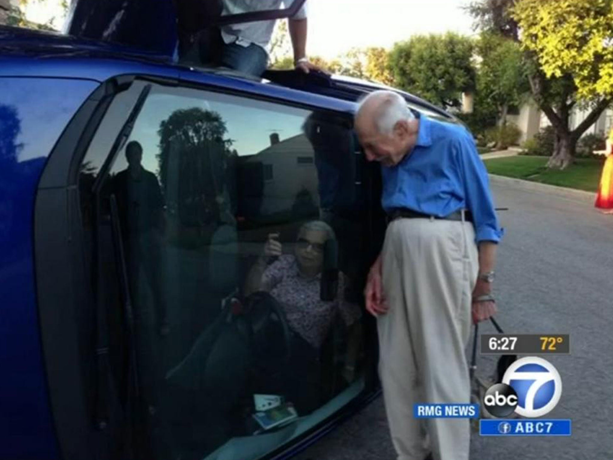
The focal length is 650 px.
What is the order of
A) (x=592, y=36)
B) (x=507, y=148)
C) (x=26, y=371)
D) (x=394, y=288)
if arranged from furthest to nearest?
(x=507, y=148)
(x=592, y=36)
(x=394, y=288)
(x=26, y=371)

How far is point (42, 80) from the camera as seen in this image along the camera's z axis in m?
1.70

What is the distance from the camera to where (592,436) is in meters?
3.30

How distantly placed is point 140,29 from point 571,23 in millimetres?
14087

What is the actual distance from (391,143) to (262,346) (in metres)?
0.91

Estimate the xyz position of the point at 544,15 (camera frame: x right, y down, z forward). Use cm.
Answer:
(552, -498, 1503)

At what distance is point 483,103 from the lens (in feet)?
104

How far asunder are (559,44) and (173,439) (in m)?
15.0

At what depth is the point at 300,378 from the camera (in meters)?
2.66

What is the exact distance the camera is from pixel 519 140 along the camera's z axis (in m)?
31.4

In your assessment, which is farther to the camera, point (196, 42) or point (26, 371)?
point (196, 42)

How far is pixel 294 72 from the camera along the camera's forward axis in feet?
9.89

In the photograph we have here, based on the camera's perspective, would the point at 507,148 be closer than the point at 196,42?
No

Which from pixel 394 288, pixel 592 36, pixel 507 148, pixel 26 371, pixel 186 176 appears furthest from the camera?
pixel 507 148

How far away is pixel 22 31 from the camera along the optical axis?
2.29m

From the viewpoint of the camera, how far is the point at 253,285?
7.80ft

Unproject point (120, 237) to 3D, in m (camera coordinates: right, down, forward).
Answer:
(-0.51, 0.02, 1.79)

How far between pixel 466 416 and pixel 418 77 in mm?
31286

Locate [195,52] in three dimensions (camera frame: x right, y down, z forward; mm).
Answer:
(-467, -747, 2729)

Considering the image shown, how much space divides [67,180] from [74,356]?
46 cm

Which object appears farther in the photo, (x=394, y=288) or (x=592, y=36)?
(x=592, y=36)

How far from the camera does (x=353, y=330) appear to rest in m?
2.94

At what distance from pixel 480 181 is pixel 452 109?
3282cm
